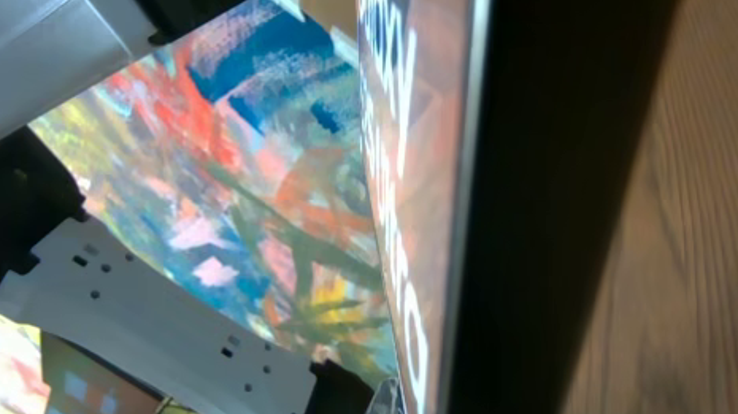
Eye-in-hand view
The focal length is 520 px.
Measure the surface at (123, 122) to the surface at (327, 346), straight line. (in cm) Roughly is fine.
Roughly 75 centimetres.

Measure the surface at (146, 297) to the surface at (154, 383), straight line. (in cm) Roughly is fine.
Roughly 5 centimetres.

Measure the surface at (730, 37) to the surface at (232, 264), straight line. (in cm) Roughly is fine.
Roughly 113 centimetres.

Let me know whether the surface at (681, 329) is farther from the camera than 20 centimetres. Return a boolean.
True

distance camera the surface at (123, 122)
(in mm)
Roughly 1111 millimetres.

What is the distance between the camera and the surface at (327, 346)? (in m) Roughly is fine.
Roughly 1.43 metres.

